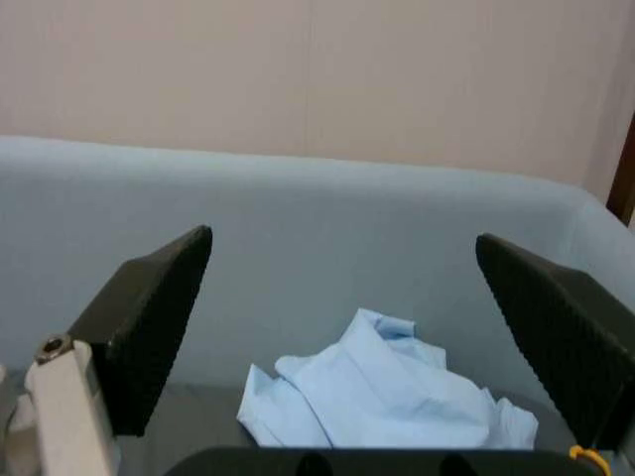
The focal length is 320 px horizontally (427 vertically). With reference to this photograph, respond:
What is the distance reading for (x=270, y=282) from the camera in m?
0.68

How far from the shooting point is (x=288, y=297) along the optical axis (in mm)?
692

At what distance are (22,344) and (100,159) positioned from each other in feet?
1.14

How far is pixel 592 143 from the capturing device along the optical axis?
77.8cm

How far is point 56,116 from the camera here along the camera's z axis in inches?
27.10

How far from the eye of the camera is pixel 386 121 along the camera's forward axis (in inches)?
29.59

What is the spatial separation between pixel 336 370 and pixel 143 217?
436mm

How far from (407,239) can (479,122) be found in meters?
0.30

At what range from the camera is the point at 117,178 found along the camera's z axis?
62.1 centimetres

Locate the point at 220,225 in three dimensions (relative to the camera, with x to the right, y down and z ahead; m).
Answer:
(-0.189, -0.021, 0.651)

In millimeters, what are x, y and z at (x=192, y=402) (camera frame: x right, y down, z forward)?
(-241, 242, 637)

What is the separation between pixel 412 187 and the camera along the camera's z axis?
0.67 m

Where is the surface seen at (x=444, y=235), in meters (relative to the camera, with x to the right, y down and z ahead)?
(0.279, -0.007, 0.683)

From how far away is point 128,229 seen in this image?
63.8 centimetres

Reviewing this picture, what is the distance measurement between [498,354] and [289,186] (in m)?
0.57

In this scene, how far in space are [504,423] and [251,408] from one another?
447 mm

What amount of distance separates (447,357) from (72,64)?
3.127 feet

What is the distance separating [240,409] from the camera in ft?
1.94

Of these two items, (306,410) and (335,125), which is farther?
(335,125)
